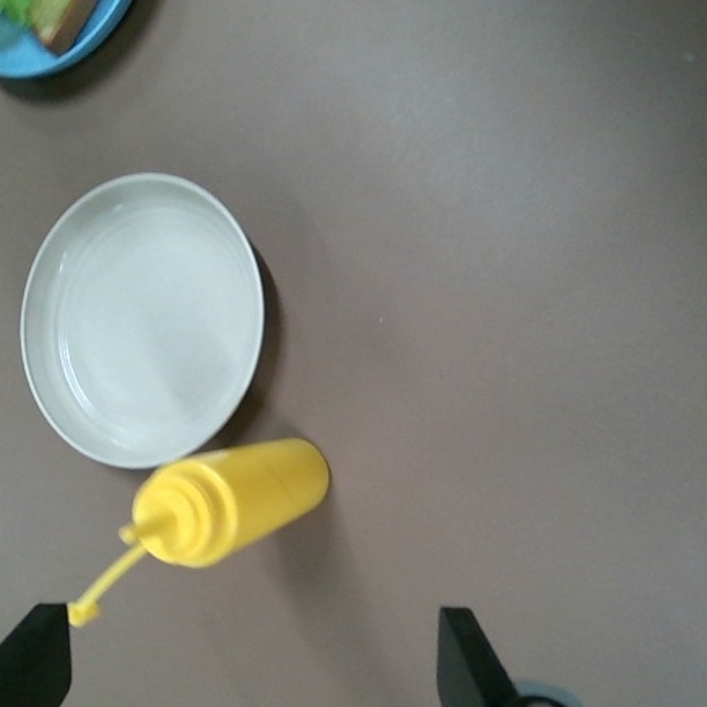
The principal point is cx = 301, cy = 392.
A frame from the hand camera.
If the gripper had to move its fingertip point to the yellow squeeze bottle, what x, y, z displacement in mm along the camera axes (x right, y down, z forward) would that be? (-29, -13, 96)
